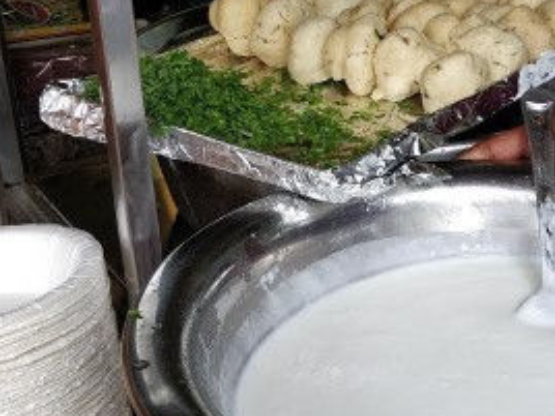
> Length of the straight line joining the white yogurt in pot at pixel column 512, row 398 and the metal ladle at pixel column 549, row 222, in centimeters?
About 14.9 cm.
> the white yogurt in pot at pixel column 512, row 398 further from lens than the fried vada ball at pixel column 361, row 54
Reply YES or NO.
NO
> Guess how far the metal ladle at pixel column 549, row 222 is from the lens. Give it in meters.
Looks like 1.087 m.
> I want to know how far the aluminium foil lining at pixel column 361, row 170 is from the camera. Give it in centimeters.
The camera is 112.7 cm from the aluminium foil lining at pixel column 361, row 170.
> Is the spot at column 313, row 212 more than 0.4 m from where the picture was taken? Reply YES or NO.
YES
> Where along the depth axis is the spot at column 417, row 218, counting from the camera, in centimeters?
112.2 cm or so.
